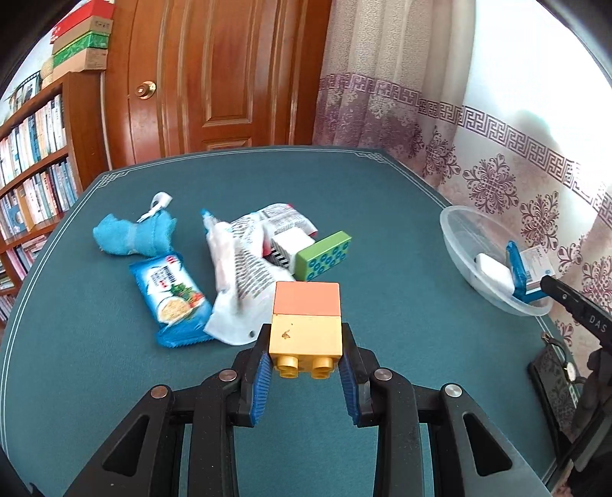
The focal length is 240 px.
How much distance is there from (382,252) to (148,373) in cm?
26.6

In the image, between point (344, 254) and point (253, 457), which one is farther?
point (344, 254)

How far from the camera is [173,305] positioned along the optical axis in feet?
0.528

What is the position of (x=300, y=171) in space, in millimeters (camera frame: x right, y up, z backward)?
(-13, 177, -405)

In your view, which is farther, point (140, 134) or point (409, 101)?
point (140, 134)

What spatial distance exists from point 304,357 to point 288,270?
131 millimetres

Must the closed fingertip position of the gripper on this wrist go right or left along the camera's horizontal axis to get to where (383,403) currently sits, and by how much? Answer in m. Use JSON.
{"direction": "right", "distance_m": 0.026}

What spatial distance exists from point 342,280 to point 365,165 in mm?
357

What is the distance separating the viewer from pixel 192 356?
15.6 centimetres

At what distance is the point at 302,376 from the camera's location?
6.20 inches

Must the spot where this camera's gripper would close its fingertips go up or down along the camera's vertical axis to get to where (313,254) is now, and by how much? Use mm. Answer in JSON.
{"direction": "up", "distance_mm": 47}

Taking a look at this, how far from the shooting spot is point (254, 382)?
0.255 ft

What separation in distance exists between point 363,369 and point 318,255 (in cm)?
13.6

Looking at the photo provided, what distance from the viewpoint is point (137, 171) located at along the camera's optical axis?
382 millimetres

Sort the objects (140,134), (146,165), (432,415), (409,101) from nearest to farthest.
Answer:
(432,415) → (146,165) → (409,101) → (140,134)

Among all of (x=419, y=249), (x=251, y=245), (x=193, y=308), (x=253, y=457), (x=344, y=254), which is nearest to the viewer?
(x=253, y=457)

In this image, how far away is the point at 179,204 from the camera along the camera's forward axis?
0.974 ft

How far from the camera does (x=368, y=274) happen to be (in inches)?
9.36

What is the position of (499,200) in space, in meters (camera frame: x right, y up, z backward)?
(0.409, 0.146, -0.363)

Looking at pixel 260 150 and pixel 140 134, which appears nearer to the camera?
pixel 260 150

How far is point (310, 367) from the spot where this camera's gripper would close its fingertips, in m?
0.032

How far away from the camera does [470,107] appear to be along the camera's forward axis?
0.293 meters

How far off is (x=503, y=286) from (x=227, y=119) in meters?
0.921

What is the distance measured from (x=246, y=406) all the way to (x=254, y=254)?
0.459 feet

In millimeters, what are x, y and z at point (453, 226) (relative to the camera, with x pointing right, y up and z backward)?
(228, 65, -314)

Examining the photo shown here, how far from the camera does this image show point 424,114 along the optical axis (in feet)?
1.582

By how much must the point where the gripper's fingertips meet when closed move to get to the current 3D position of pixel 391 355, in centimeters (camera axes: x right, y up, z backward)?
(6.9, -3.6, -4.5)
